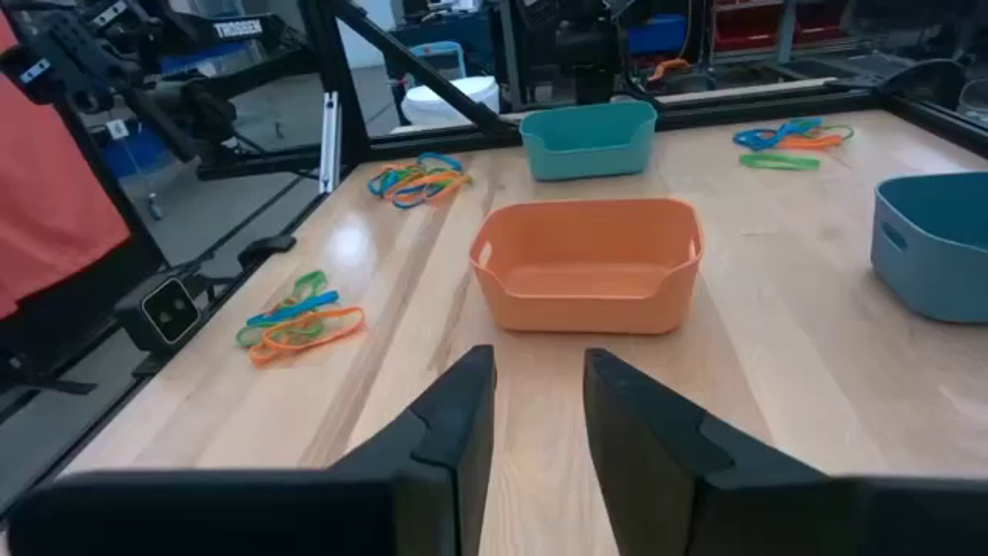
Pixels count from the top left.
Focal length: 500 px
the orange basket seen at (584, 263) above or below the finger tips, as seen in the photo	above
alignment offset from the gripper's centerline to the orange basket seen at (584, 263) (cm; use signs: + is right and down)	(6.1, 7.5)
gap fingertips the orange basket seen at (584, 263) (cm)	30.9
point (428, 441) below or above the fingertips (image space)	below
